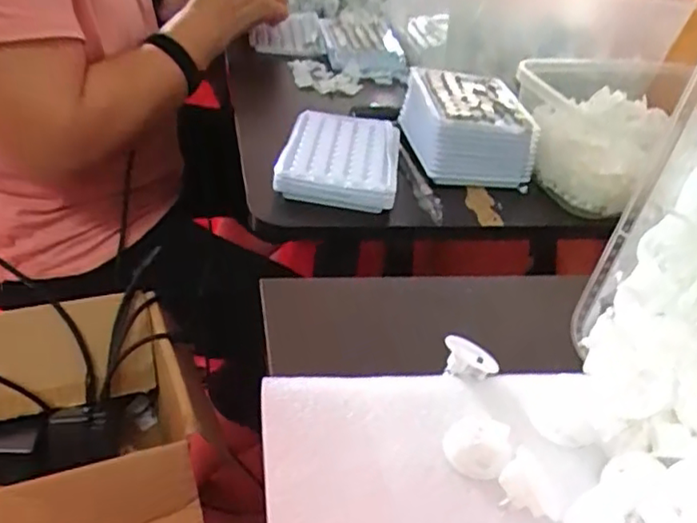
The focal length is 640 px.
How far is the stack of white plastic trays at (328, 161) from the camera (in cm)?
55.4
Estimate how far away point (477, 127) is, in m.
0.572
